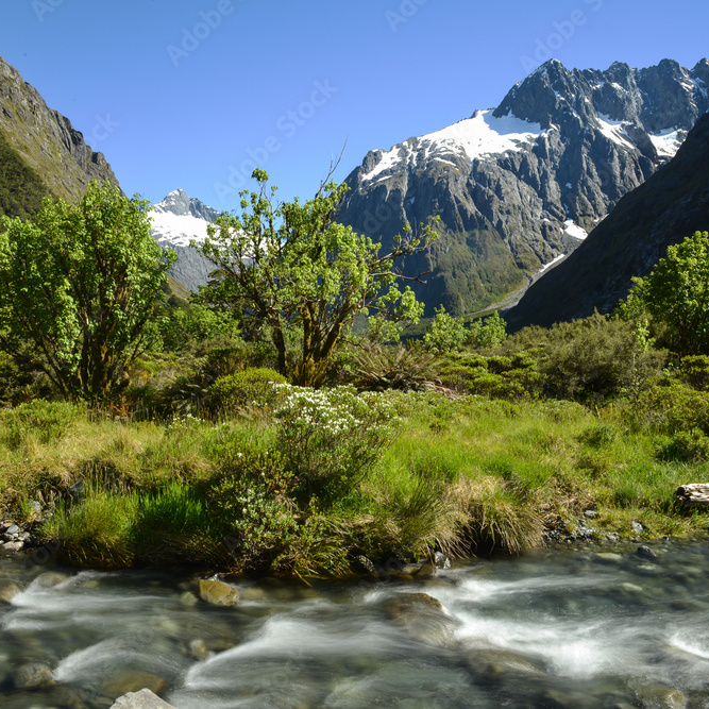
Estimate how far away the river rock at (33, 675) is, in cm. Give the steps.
Endpoints: (11, 678), (53, 673)
True size ≈ 36.7 cm
Size in pixels = sqrt((53 - 11)^2 + (678 - 673)^2) = 42 px
Focal length ≈ 510 px
Depth = focal length * true size / size in pixels = 510 * 36.7 / 42 = 445.6 cm
